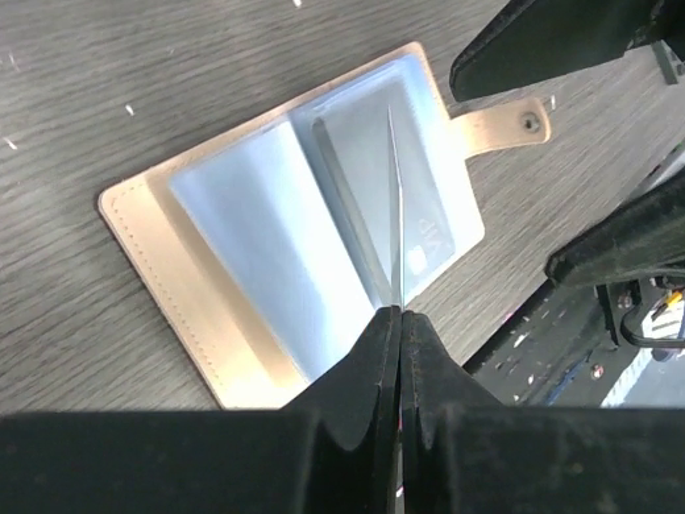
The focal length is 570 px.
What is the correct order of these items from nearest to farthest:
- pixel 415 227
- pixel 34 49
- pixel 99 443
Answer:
pixel 99 443 < pixel 34 49 < pixel 415 227

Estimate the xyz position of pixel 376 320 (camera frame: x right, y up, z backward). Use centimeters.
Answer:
(0.8, -1.5, -13.2)

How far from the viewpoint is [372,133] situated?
23.4 cm

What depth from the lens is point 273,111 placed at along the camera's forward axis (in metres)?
0.215

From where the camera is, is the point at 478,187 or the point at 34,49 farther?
the point at 478,187

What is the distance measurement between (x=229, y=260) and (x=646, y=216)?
135mm

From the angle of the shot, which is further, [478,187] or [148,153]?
[478,187]

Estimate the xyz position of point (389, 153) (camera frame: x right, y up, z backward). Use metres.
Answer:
(0.020, 0.044, -0.241)

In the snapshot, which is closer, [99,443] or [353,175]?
[99,443]

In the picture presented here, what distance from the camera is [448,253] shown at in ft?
0.886

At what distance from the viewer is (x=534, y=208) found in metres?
0.328

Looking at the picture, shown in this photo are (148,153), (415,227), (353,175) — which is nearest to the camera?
(148,153)

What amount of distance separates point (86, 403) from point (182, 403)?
3.0cm

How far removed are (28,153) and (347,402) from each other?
0.133 metres

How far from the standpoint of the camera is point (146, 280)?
0.620 feet

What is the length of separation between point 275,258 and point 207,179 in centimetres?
3.9

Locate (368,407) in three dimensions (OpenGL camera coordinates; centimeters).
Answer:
(0.4, -2.2, -8.3)

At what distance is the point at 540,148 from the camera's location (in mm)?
329

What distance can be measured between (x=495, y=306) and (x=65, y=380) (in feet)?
0.696

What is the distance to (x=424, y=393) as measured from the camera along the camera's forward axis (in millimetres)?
87

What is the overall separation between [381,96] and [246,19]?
0.061 metres

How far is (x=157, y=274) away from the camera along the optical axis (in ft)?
0.626

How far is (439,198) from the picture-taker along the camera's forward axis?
26.2cm
